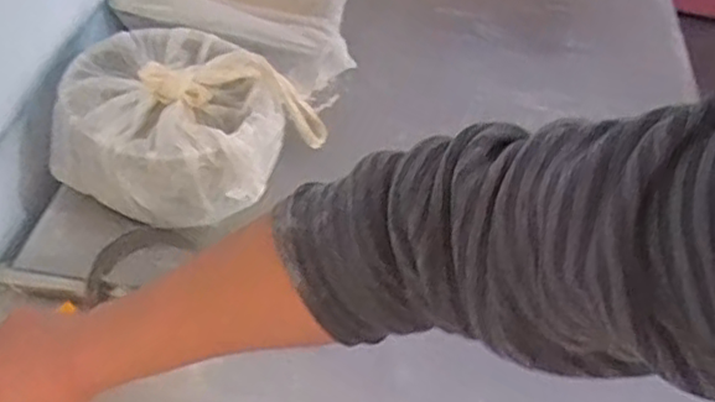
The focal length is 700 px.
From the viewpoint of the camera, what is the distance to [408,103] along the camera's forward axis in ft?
3.210

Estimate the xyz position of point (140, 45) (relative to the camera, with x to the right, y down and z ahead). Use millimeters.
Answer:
(-234, -169, 755)

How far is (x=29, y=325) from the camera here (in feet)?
1.637

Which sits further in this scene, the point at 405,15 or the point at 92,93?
the point at 405,15

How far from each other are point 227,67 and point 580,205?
507 mm

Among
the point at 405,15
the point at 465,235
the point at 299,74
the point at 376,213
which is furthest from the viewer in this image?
the point at 405,15

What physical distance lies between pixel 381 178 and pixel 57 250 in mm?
481

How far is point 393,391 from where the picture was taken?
66.1cm

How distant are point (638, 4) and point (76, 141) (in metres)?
0.948

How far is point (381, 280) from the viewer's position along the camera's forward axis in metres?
0.364

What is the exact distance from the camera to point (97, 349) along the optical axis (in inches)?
17.99

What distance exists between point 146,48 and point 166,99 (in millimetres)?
74

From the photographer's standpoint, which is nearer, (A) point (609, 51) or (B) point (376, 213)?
(B) point (376, 213)

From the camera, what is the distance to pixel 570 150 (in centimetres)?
30.6

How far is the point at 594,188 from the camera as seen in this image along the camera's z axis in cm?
28.4

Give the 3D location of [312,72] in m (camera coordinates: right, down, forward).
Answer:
(-0.054, -0.157, 0.854)

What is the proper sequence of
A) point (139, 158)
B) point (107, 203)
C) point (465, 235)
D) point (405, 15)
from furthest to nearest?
point (405, 15)
point (107, 203)
point (139, 158)
point (465, 235)

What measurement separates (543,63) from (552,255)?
932 mm

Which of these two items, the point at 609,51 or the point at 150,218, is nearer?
the point at 150,218

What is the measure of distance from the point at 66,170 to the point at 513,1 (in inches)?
32.97

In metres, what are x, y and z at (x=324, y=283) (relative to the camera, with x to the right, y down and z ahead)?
(-0.018, 0.045, 0.380)

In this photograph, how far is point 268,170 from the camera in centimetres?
79.5

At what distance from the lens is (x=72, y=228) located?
2.415ft
